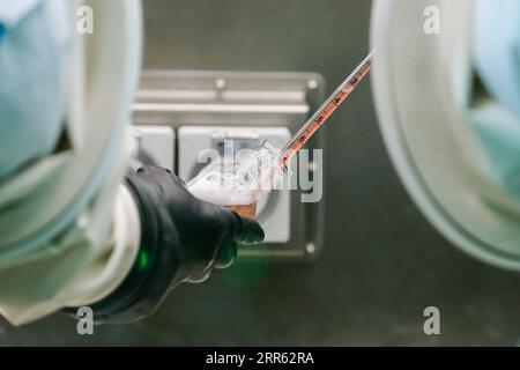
Q1. How much is the width of the black glove? Give it in centimeters.
A1. ~11.7 cm.

Q2. what is distance of the black glove to the camera
Give it in centimeters.
A2. ~102.4 cm.

